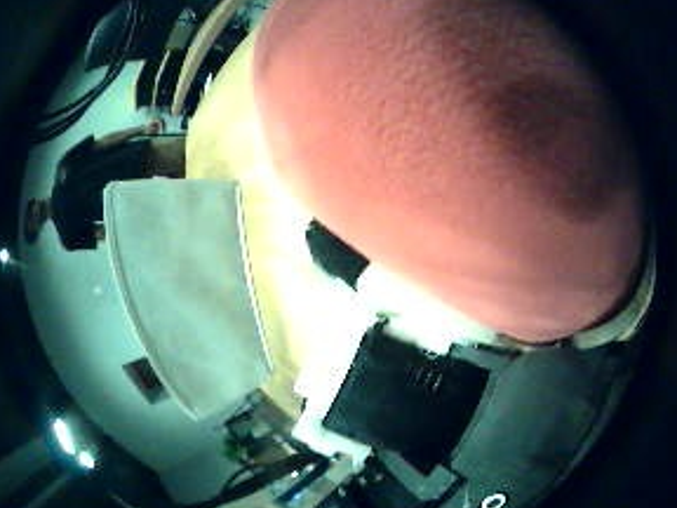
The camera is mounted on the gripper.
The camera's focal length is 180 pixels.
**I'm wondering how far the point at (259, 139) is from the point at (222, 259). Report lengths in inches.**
Just about 5.6 in.

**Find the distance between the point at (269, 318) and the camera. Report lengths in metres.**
The point at (269, 318) sits about 0.217 m away.

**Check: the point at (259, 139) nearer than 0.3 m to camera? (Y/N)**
Y.

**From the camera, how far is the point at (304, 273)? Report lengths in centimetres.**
It's roughly 15.1 cm from the lens.

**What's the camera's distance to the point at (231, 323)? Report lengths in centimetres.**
Somewhere near 19.7 cm.

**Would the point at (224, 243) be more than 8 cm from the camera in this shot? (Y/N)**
Y.

